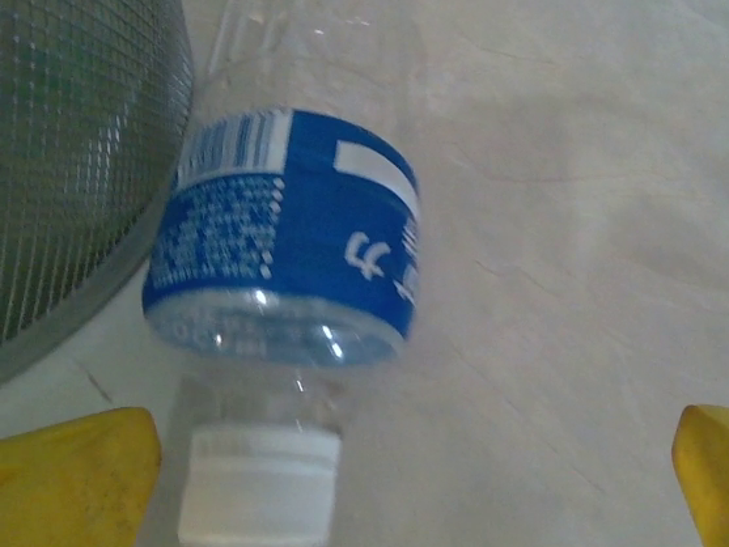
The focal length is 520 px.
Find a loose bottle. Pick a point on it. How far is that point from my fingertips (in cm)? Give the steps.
Where the fingertips would meet: at (415, 436), depth ≈ 9.3 cm
Loose bottle: at (282, 234), depth ≈ 10.1 cm
Ahead = object depth − fingertip depth = 10.1 − 9.3 = 0.8 cm
Right of the fingertips ≈ -2.6 cm
Down from the fingertips ≈ -3.7 cm
Total distance = √(ahead² + right² + down²) = √(0.8² + (-2.6)² + (-3.7)²) = 4.6 cm
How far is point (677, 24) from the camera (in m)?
0.260
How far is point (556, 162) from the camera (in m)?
0.203
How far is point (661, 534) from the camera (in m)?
0.145
